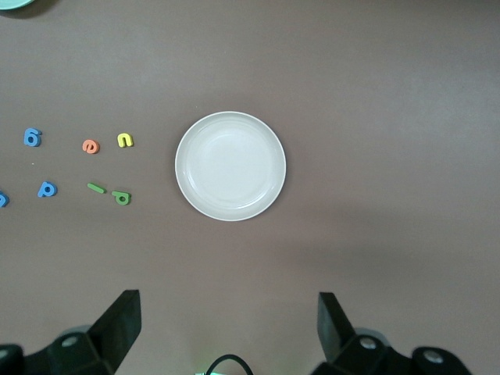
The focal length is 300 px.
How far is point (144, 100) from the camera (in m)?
0.542
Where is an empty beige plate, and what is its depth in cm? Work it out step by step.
Position in the image: (230, 166)
Edge pixels: (175, 160), (286, 172)
Span in the image = √((286 − 175)² + (172 − 160)²) = 112 px
Real span ≈ 19.9 cm
Distance from the camera = focal length × real span / span in the image = 300 × 19.9 / 112 = 53.3 cm
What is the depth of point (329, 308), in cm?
12.8
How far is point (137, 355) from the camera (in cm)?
65.7
